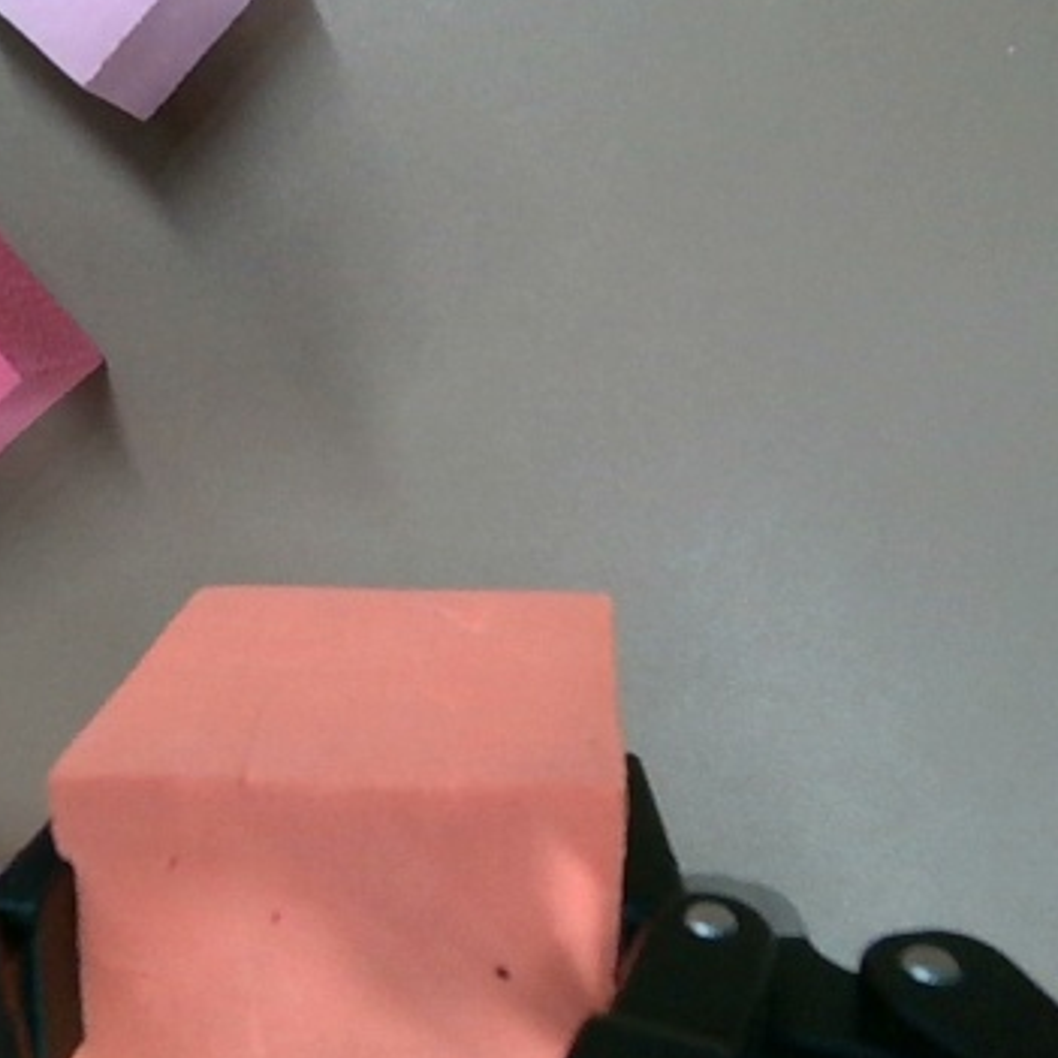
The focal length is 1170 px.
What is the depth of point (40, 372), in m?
0.26
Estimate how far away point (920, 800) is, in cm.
32.5
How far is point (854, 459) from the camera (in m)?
0.32
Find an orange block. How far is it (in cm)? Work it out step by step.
Location: (345, 806)
Endpoints: (64, 851), (622, 851)
Size in the image = 622 - 64 = 558 px
Physical size ≈ 5.9 cm
Distance from the camera = focal length × physical size / size in the image = 1170 × 5.9 / 558 = 12.4 cm
